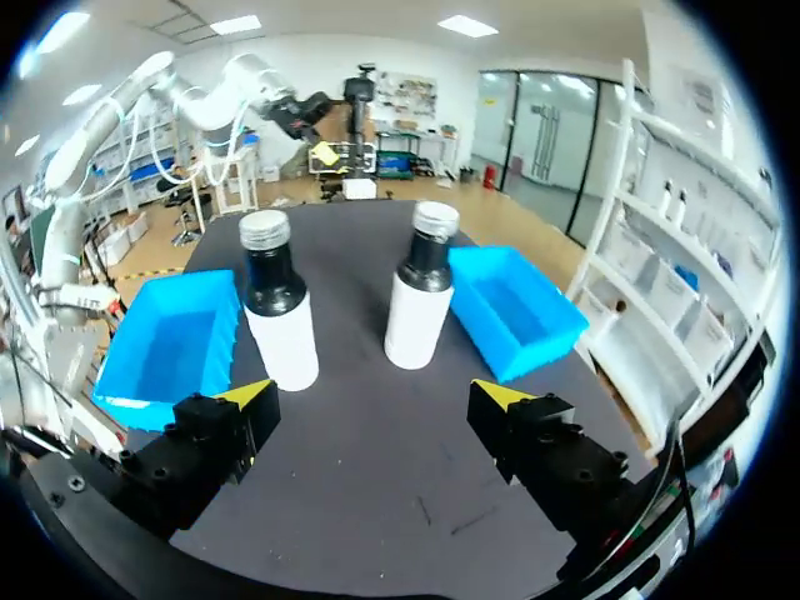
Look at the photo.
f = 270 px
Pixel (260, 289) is 14.5 cm above the work surface.
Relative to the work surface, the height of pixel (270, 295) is 14.0 cm.
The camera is 27.9 cm above the work surface.
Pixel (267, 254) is 17.5 cm above the work surface.
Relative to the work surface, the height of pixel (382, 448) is 0.0 cm.
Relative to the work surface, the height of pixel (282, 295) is 13.8 cm.
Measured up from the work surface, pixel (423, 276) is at 13.6 cm.
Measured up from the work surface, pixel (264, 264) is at 16.7 cm.
